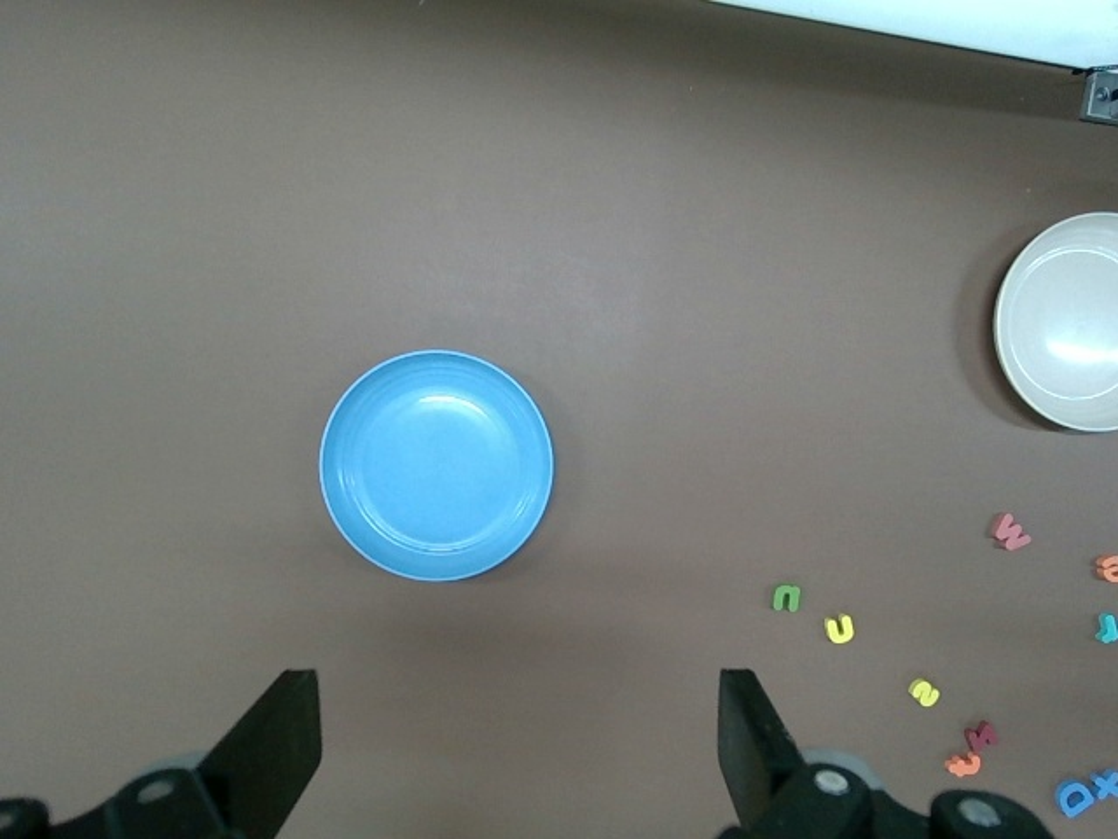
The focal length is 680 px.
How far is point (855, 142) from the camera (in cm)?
60.8
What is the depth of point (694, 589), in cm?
61.9
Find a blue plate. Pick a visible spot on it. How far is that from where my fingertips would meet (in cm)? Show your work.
Where the fingertips would meet: pixel (521, 683), depth: about 16.4 cm
Blue plate: pixel (437, 464), depth: about 59.6 cm
Forward = object depth - fingertip depth = 59.6 - 16.4 = 43.2 cm
Right of the fingertips: about -10.1 cm
Down from the fingertips: about -3.0 cm
Straight-line distance = sqrt(forward^2 + right^2 + down^2) = sqrt(43.2^2 + (-10.1)^2 + (-3.0)^2) = 44.5 cm
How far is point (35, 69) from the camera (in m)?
0.566
